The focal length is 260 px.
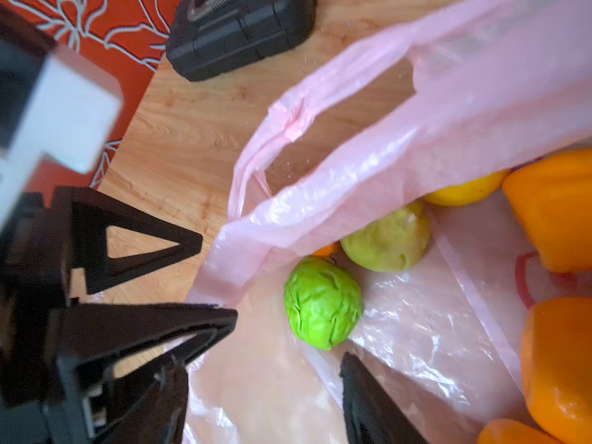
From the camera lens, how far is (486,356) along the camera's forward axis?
0.217 meters

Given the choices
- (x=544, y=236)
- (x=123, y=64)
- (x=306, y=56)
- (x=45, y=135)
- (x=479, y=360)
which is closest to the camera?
(x=45, y=135)

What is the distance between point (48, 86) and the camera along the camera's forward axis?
6.5 centimetres

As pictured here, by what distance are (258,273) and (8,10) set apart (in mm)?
133

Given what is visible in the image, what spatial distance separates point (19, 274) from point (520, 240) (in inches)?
12.28

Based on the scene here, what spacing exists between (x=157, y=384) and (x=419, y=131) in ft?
0.331

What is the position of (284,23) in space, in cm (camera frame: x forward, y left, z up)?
(34.7, 1.7, 24.6)

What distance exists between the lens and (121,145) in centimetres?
52.6

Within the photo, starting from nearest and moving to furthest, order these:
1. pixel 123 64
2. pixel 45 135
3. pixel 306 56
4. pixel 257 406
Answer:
pixel 45 135 < pixel 257 406 < pixel 306 56 < pixel 123 64

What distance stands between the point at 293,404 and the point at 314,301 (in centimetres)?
11.7

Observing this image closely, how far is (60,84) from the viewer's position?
66 mm

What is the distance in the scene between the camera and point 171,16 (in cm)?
59.0

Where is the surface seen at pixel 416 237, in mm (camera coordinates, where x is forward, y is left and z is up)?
(203, -85, -10)

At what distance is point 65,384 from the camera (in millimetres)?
80

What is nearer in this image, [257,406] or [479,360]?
[479,360]

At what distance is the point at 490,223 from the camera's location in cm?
24.0

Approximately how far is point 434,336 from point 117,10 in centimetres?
73.7

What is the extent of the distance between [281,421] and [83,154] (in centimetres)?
27.7

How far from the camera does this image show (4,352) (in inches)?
3.03

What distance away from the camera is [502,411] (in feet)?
0.675

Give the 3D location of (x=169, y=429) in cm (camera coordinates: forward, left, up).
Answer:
(7.4, 3.7, -5.7)

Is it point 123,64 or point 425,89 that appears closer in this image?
point 425,89

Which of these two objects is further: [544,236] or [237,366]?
[237,366]
